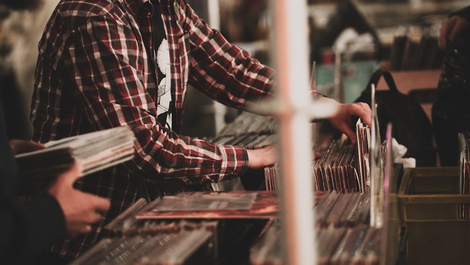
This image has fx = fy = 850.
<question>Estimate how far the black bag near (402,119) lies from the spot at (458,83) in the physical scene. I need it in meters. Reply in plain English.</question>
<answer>My estimate is 0.29 metres.</answer>
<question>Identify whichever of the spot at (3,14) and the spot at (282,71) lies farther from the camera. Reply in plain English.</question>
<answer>That's the spot at (3,14).</answer>
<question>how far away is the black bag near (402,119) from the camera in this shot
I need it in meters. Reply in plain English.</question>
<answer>It's 2.79 metres away.</answer>
